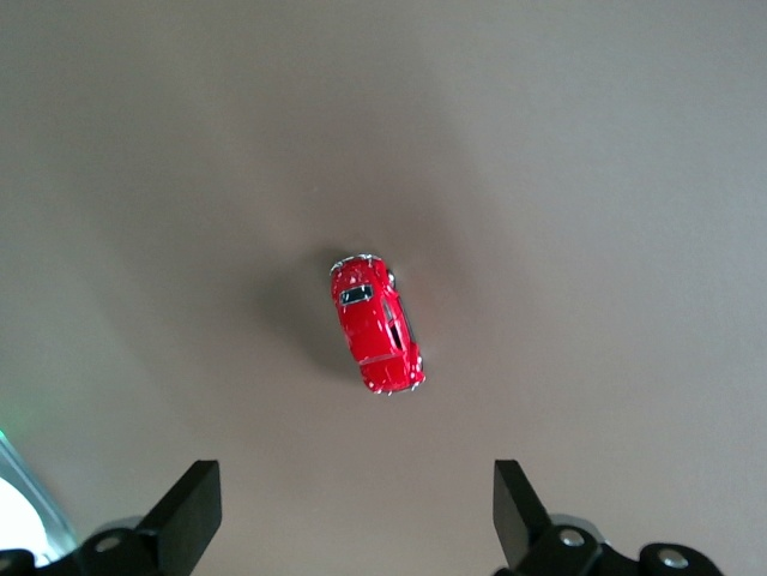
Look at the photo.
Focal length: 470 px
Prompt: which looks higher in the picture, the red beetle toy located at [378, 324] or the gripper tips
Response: In the picture, the red beetle toy located at [378, 324] appears higher than the gripper tips.

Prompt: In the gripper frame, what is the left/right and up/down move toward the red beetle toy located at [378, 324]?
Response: Go 0.4 cm right and 2.7 cm up.

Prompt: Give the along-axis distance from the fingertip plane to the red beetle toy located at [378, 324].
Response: Close to 15.5 cm.

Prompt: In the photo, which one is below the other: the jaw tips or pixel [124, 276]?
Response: In the photo, the jaw tips are below pixel [124, 276].

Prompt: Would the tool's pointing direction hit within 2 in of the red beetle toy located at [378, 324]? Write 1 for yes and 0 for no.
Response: 1

